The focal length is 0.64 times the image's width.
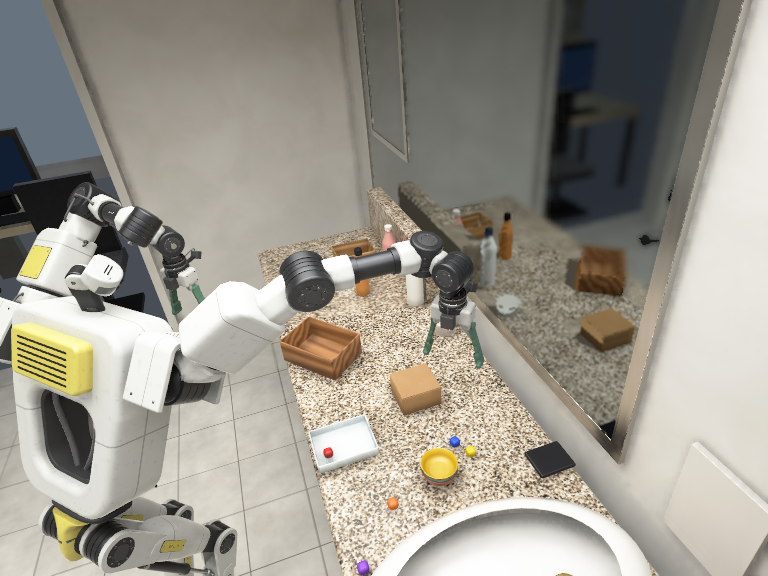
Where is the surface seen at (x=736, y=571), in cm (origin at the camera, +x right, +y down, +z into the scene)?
(69.7, 56.0, 98.8)

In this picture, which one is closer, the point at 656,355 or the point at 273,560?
the point at 656,355

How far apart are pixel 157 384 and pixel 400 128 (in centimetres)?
158.0

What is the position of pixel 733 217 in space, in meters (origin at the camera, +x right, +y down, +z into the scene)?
(0.579, -0.117, 0.828)

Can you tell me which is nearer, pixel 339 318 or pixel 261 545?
pixel 339 318

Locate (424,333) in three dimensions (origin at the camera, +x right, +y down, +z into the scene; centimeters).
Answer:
(15.4, 17.3, 189.9)

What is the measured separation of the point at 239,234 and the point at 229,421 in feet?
3.786

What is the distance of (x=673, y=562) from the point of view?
118.8cm

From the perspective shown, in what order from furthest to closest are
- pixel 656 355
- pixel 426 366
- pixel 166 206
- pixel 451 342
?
pixel 166 206 > pixel 451 342 > pixel 426 366 > pixel 656 355

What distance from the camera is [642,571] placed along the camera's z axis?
1.032 meters

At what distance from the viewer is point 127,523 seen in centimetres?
139.1

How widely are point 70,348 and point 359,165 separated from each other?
7.641 feet

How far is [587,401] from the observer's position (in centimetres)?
134.2

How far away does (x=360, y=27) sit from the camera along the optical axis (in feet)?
7.947

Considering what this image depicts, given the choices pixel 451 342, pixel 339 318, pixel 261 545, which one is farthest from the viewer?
pixel 261 545

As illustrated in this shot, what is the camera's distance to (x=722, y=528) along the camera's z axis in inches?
39.21

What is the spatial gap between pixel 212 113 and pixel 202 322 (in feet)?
6.938

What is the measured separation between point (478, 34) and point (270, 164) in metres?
1.873

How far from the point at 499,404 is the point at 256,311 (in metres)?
0.881

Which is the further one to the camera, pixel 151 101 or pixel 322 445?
pixel 151 101

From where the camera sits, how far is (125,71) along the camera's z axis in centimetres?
255.5

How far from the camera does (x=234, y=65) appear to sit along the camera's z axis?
8.860ft

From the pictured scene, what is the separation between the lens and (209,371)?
43.03 inches
